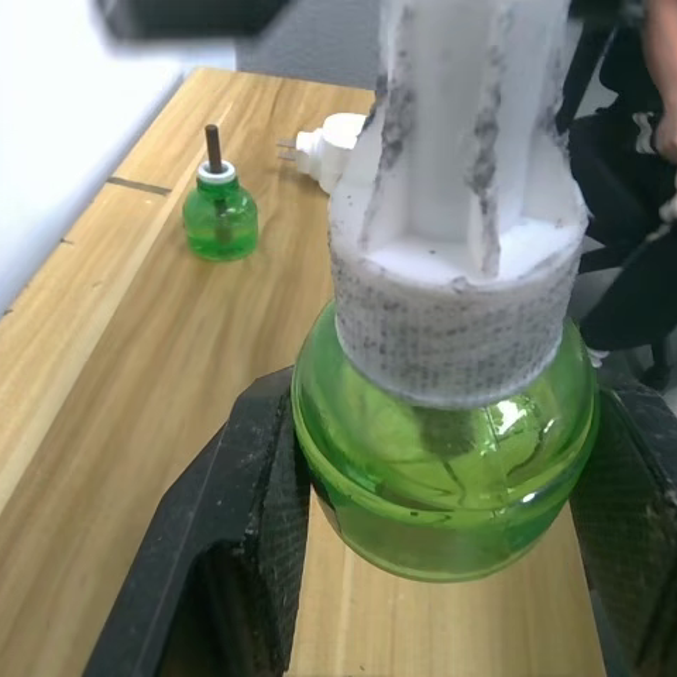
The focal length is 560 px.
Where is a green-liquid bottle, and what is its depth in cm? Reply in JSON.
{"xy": [439, 494], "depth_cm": 6.6}
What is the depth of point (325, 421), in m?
0.069
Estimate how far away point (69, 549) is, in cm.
19.7
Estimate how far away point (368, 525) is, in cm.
7.1
